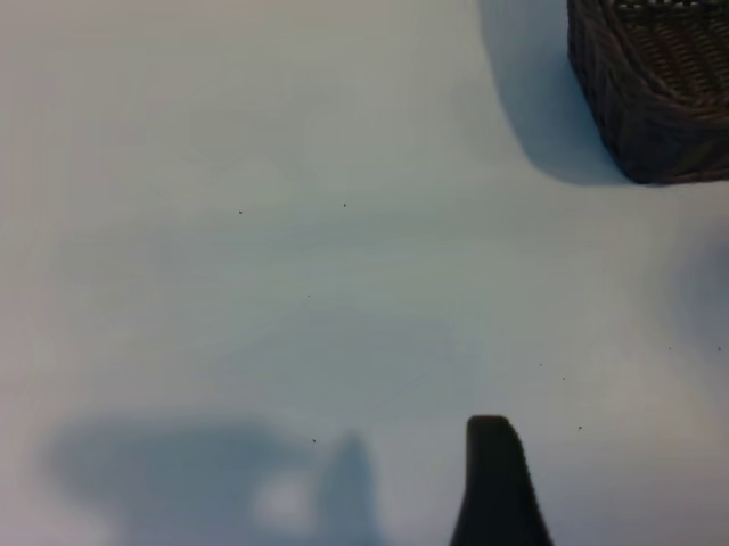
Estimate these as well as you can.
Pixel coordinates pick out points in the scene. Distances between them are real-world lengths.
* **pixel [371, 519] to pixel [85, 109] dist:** 301 millimeters
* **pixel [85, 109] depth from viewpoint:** 377 millimeters
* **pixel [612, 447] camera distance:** 274 millimeters
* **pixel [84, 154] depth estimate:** 358 millimeters
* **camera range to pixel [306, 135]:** 367 millimeters
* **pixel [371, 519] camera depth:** 258 millimeters
